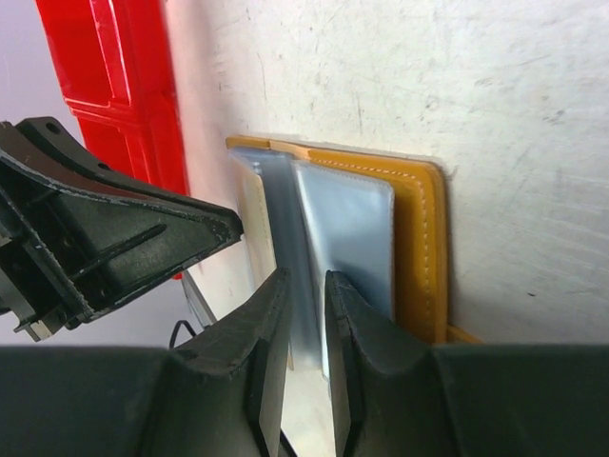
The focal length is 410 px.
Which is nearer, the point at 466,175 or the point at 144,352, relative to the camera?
the point at 144,352

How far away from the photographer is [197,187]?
0.378 metres

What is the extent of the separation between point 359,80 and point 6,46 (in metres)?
0.679

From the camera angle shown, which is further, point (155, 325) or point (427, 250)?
point (155, 325)

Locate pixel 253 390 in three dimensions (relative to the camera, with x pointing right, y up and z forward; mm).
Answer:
(-9, -28, 70)

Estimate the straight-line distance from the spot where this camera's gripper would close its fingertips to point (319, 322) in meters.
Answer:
0.024

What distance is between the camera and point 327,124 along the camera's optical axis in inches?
5.18

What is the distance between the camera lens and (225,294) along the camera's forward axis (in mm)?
426

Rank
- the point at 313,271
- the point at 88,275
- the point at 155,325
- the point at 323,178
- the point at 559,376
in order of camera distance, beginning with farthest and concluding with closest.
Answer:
the point at 155,325 > the point at 88,275 > the point at 313,271 > the point at 323,178 > the point at 559,376

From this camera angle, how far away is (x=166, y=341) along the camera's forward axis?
82.1 cm

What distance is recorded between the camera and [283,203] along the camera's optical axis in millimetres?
156

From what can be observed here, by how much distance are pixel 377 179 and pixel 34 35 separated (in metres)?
0.690

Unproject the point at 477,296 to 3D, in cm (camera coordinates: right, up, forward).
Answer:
(3.9, -1.6, 9.3)

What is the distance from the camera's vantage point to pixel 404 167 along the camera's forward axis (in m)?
0.098

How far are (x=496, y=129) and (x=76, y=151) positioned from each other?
208mm

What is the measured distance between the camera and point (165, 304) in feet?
2.625

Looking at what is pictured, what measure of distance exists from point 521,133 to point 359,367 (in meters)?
0.049

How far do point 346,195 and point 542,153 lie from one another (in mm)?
57

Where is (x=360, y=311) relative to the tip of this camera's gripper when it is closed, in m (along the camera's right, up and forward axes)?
(0.013, -0.002, -0.049)

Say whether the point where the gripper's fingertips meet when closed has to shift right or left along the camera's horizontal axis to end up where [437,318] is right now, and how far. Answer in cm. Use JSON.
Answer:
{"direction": "right", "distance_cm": 3.2}

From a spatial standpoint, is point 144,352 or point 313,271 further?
point 313,271

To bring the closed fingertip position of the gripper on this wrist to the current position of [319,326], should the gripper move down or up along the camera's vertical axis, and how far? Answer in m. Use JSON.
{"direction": "down", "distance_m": 0.021}

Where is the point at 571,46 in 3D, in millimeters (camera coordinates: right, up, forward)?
(40, 27, 59)

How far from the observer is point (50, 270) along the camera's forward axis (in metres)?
0.195

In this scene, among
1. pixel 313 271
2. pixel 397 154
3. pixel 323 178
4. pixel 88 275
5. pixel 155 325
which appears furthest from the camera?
pixel 155 325

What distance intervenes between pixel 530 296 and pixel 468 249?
16 mm

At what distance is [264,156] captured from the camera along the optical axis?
16.3 cm
